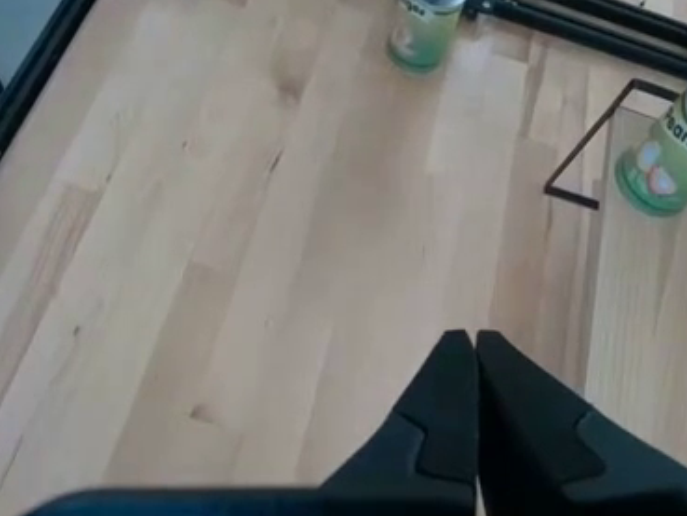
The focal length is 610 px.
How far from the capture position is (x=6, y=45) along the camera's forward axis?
5.298 feet

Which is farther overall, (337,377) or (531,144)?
(531,144)

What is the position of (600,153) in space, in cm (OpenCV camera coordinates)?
(29.7, -12.0, 66.7)

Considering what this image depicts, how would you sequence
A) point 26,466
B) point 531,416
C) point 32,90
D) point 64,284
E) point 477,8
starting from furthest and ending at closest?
point 477,8, point 32,90, point 64,284, point 26,466, point 531,416

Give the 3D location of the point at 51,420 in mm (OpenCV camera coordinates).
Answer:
(-229, 128, 498)

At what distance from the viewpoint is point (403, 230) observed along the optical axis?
23.60 inches

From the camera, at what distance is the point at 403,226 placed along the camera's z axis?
1.973 feet

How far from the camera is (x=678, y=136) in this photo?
0.404 meters

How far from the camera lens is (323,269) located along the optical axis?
22.59 inches

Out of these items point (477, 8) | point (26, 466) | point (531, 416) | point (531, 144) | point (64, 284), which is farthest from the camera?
point (477, 8)

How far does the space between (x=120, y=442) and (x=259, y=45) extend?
1.382 feet

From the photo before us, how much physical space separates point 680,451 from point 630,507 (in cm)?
42.7

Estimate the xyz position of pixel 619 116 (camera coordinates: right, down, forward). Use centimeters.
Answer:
(23.9, -12.3, 50.0)

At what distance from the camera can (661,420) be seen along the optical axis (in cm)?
40.1

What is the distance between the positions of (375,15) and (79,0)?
1.034 ft

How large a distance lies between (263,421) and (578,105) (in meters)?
0.501

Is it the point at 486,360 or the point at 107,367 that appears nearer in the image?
the point at 486,360

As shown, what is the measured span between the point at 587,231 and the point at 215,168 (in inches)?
15.39

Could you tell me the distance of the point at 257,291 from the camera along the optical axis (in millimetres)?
558

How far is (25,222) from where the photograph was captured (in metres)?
0.559

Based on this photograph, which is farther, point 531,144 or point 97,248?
point 531,144

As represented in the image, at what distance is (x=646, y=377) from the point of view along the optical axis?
412 millimetres

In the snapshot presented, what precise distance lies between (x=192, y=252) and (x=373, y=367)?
195 millimetres
